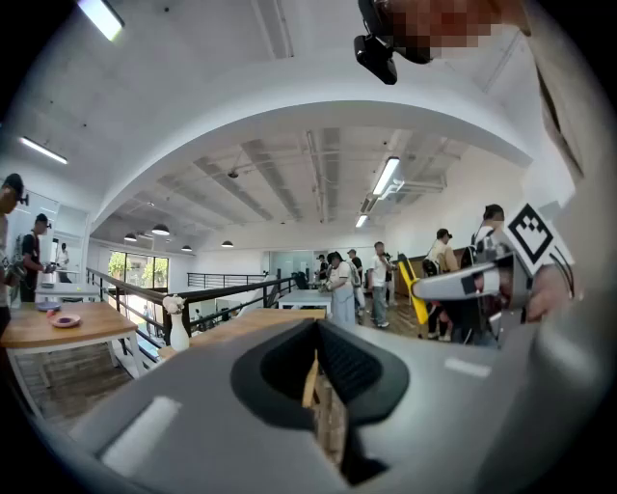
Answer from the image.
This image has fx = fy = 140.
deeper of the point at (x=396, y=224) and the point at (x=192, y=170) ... The point at (x=396, y=224)
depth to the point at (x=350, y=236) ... 19.5 feet
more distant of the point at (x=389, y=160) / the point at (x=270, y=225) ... The point at (x=270, y=225)
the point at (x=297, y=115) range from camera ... 2.5 feet
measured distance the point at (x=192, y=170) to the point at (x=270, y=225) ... 12.4 feet
